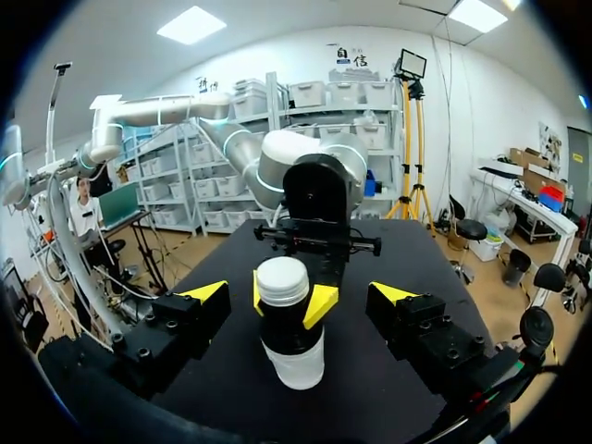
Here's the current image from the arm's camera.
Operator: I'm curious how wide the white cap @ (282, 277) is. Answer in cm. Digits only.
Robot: 3.7
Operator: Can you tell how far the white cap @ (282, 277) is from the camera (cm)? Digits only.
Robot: 13.7
